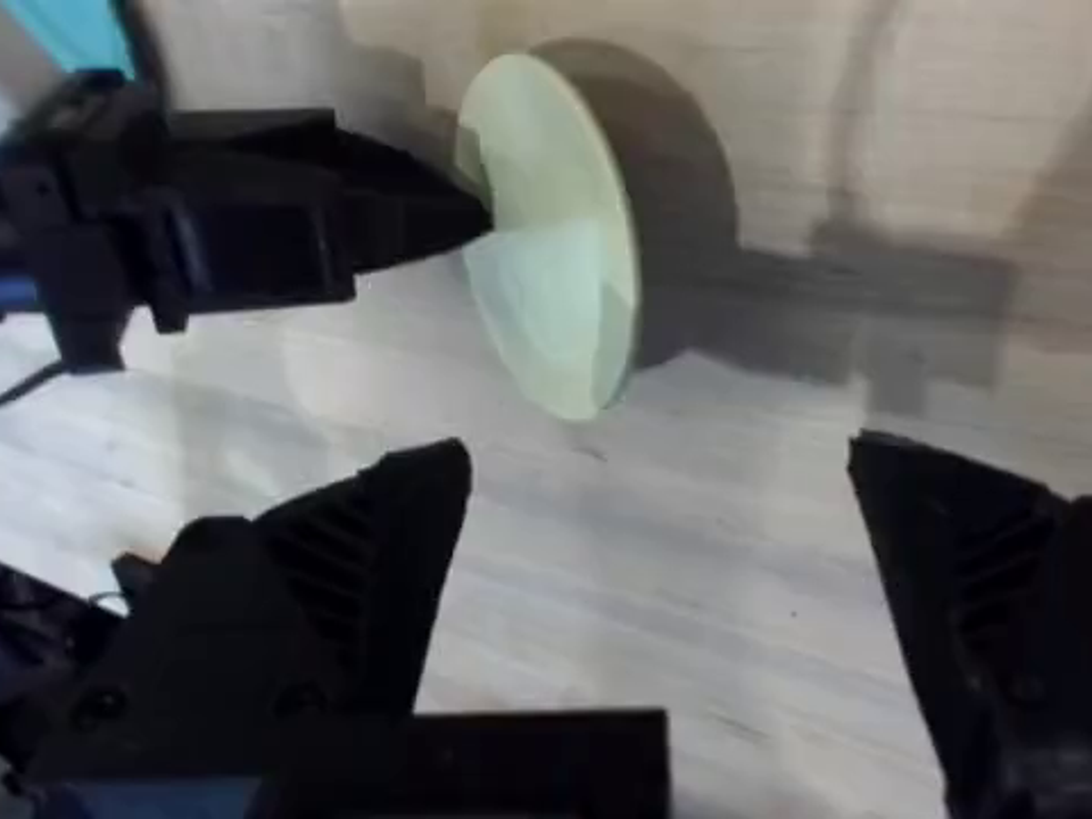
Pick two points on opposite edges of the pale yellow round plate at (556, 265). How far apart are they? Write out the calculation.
Physical size ≈ 11.2 cm
Edge pixels: (538, 60), (562, 416)
Size in the image = √((562 - 538)² + (416 - 60)²) = 357 px
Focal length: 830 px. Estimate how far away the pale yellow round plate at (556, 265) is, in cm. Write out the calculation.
Depth = focal length × physical size / size in the image = 830 × 11.2 / 357 = 26.0 cm
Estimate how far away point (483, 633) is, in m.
0.419
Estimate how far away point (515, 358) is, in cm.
30.6
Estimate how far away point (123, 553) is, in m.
0.559
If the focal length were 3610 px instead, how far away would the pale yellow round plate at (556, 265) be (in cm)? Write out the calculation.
Depth = focal length × physical size / size in the image = 3610 × 11.2 / 357 = 113.3 cm
